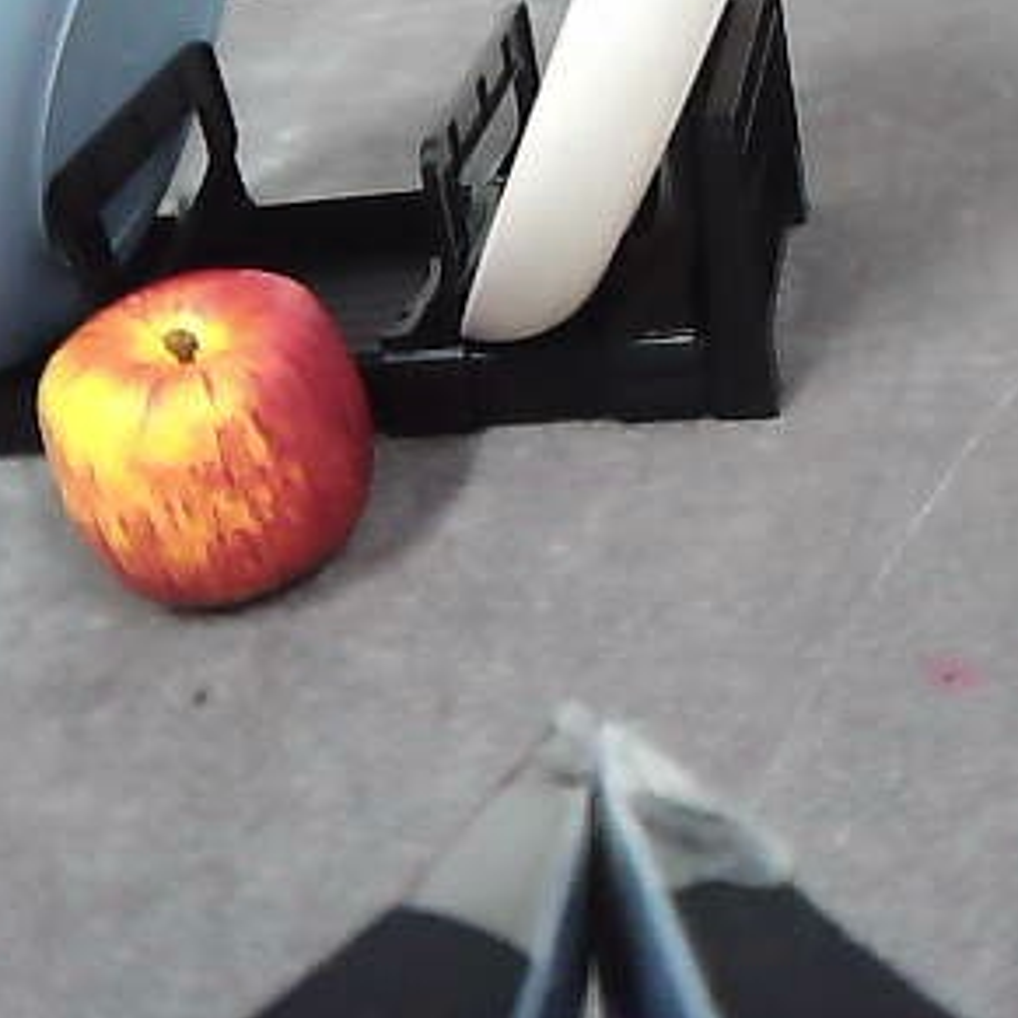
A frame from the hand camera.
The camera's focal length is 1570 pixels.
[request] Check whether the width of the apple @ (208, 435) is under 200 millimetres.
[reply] yes
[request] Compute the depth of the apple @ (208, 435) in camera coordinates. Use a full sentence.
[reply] Seen from the camera, the apple @ (208, 435) lies at a depth of 32.8 centimetres.
